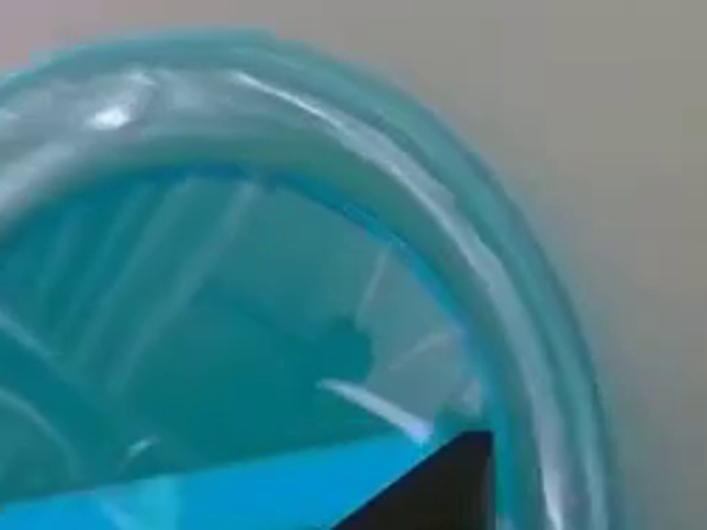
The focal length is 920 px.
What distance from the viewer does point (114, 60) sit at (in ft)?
0.617

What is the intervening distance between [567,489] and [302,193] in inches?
2.76

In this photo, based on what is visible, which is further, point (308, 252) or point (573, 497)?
point (308, 252)

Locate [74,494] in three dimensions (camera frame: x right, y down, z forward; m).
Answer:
(-0.048, 0.041, 0.174)

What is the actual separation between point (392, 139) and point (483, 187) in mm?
18

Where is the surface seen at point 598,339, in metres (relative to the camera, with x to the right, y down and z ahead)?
(0.040, 0.012, 0.145)

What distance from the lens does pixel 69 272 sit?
18.4 centimetres

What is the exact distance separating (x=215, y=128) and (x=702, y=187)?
8.9 cm

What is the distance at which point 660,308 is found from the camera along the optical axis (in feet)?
0.466

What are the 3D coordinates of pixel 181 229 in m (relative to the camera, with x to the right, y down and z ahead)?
(-0.030, -0.006, 0.177)

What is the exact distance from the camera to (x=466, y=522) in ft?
0.263

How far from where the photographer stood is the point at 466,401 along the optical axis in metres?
0.149

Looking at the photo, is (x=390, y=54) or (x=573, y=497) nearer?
(x=573, y=497)

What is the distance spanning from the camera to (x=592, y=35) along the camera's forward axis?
0.518ft

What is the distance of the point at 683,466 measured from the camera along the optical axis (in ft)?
0.442

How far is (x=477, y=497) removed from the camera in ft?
0.282

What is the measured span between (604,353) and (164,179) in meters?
0.088

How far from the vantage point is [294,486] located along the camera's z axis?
15.7cm

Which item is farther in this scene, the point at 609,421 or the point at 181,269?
the point at 181,269

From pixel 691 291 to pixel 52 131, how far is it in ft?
0.407

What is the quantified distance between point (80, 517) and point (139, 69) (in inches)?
3.25
